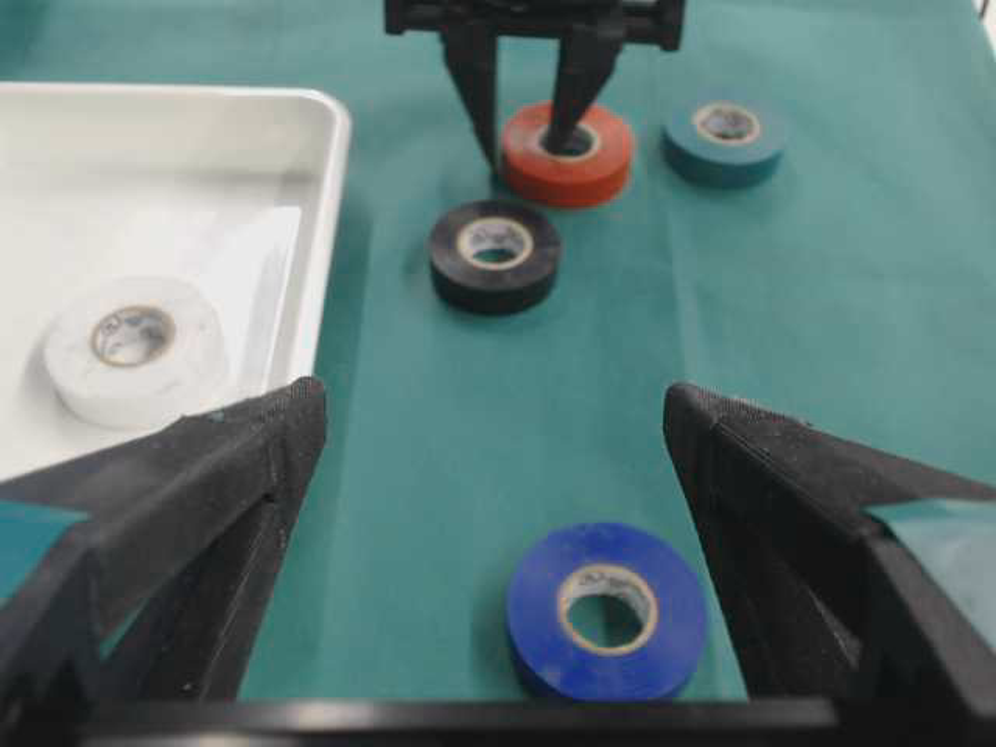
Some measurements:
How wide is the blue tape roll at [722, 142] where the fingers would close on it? Best guess: 2.7 inches.
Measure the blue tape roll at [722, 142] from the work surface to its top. Its top is 0.7 inches up.
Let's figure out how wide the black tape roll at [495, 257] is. I'd estimate 2.5 inches.
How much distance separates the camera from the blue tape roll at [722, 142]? It's roughly 22.0 inches from the lens.
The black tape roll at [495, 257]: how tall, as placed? Its top is 0.7 inches up.
